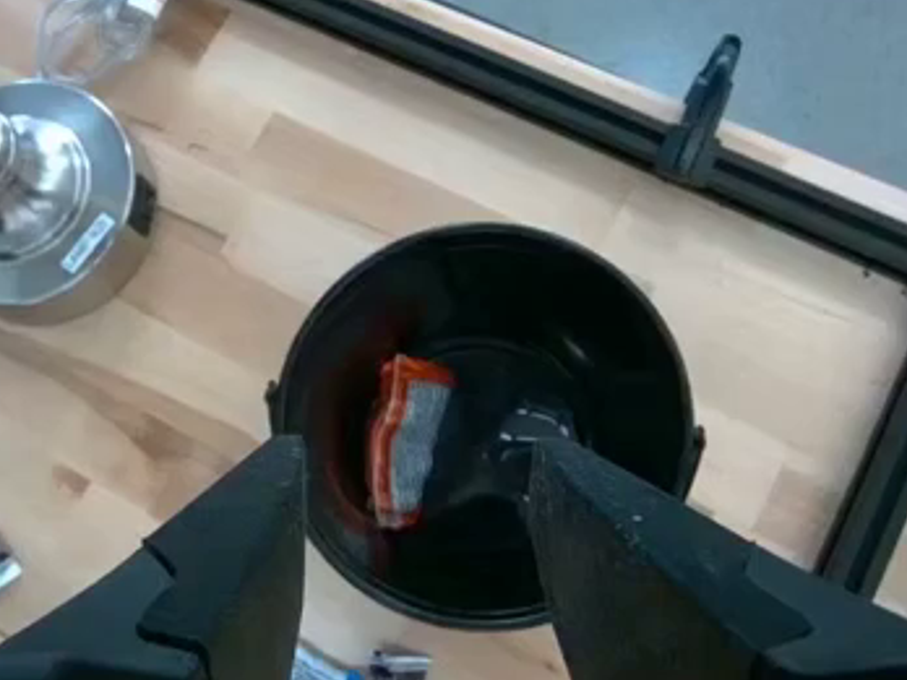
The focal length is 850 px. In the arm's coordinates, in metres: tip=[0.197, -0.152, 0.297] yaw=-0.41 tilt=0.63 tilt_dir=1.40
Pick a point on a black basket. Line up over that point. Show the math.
Black basket: pixel (483, 428)
Going straight down, the gripper lands at: (495, 542)
Gap right in the picture ≈ -0.005 m
Gap up in the picture ≈ 0.054 m
Picture right, in the arm's axes = (cos(yaw), sin(yaw)) = (cos(-0.41), sin(-0.41)) = (0.917, -0.399)
Picture up, in the arm's axes = (-sin(yaw), cos(yaw)) = (0.399, 0.917)
Move = gap right × picture right + gap up × picture up = -0.005 × (0.917, -0.399) + 0.054 × (0.399, 0.917) = (0.017, 0.052) m
New position = tip + move = (0.197, -0.152) + (0.017, 0.052) = (0.214, -0.100) m
Length of the move = √(0.017² + 0.052²) = 0.055 m
Already lined up (within 0.02 m)? 0.055 ≥ 0.02, so no
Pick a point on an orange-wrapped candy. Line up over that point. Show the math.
Orange-wrapped candy: pixel (405, 436)
Going straight down, the gripper lands at: (495, 542)
Gap right in the picture ≈ -0.041 m
Gap up in the picture ≈ 0.049 m
Picture right, in the arm's axes = (cos(yaw), sin(yaw)) = (cos(-0.41), sin(-0.41)) = (0.917, -0.399)
Picture up, in the arm's axes = (-sin(yaw), cos(yaw)) = (0.399, 0.917)
Move = gap right × picture right + gap up × picture up = -0.041 × (0.917, -0.399) + 0.049 × (0.399, 0.917) = (-0.018, 0.061) m
New position = tip + move = (0.197, -0.152) + (-0.018, 0.061) = (0.179, -0.091) m
Length of the move = √((-0.018)² + 0.061²) = 0.064 m
Already lined up (within 0.02 m)? 0.064 ≥ 0.02, so no
